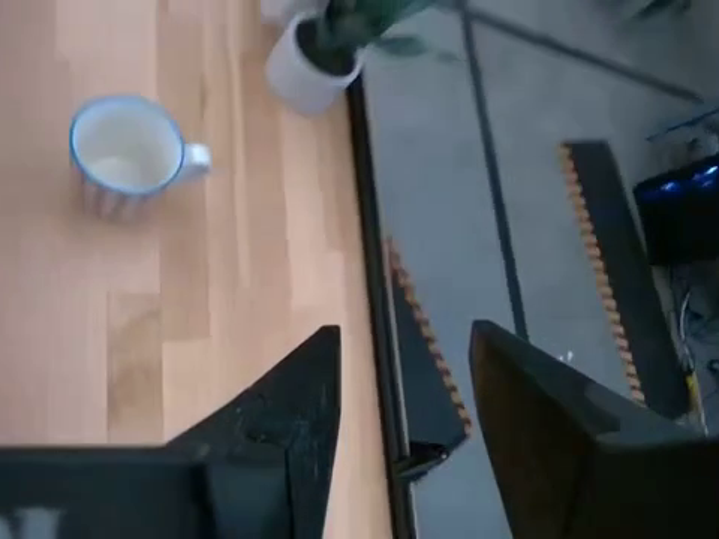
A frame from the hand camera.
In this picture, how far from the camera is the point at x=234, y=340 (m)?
0.50
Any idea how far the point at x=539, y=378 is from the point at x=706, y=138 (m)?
3.31
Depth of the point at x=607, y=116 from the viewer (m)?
2.65
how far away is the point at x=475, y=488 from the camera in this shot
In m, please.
1.65
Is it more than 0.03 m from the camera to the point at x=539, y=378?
Yep
